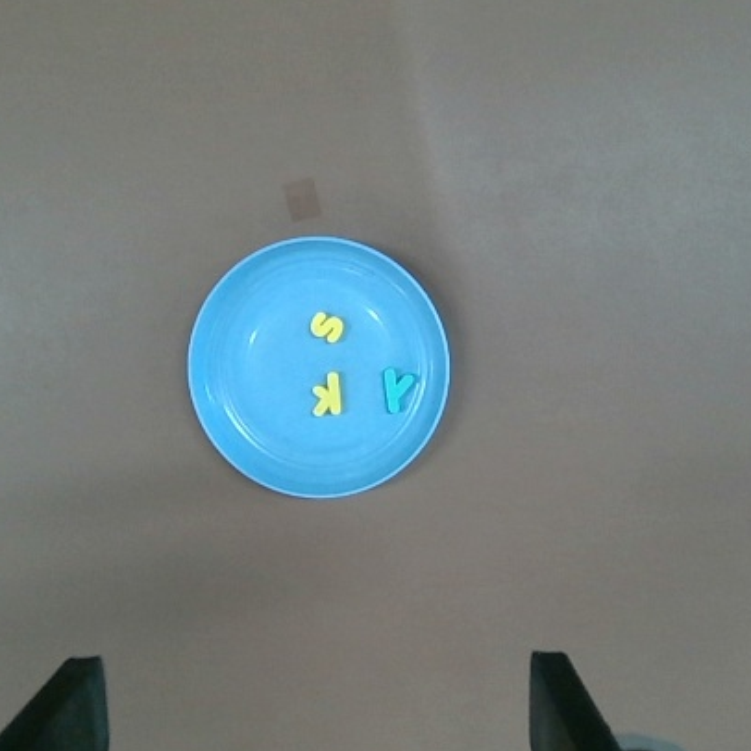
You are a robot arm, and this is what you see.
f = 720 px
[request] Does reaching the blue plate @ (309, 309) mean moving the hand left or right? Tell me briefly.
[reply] The blue plate @ (309, 309)? left.
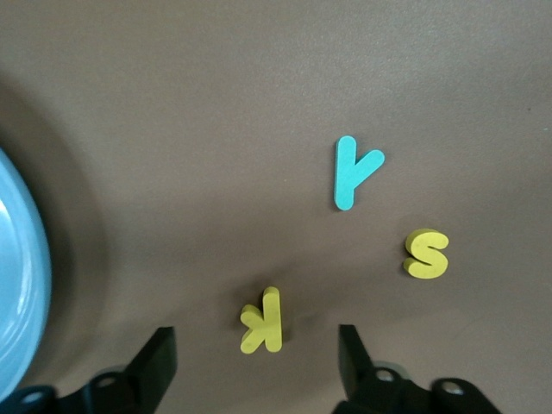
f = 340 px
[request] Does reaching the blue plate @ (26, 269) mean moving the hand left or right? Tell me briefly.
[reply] The blue plate? left.
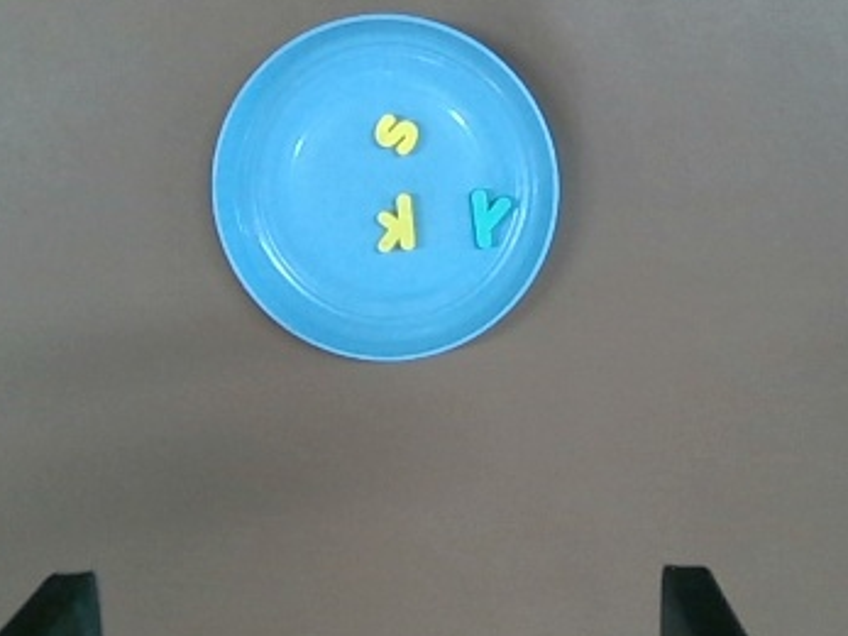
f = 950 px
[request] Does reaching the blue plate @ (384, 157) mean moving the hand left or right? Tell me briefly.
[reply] The blue plate @ (384, 157)? left.
